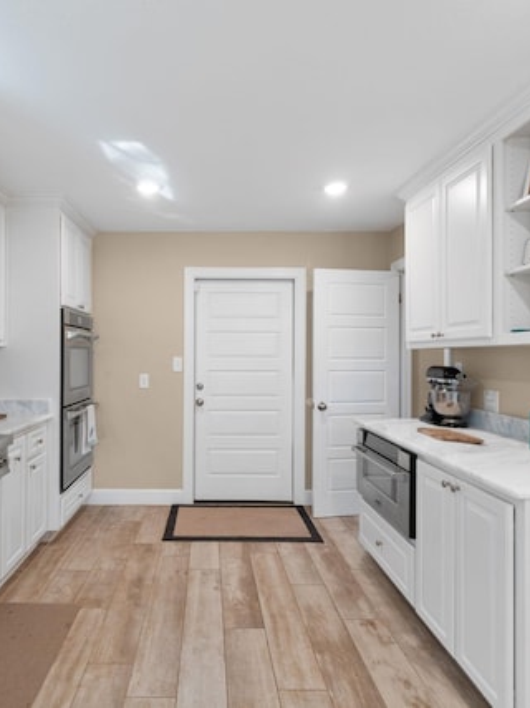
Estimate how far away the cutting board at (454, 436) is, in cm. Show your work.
Edges: (417, 430), (483, 441)
Actual size ≈ 35.8 cm
Size in pixels = √((483 - 417)² + (441 - 430)²) = 67 px
Focal length ≈ 460 px
Depth = focal length · actual size / size in pixels = 460 · 35.8 / 67 = 245.8 cm
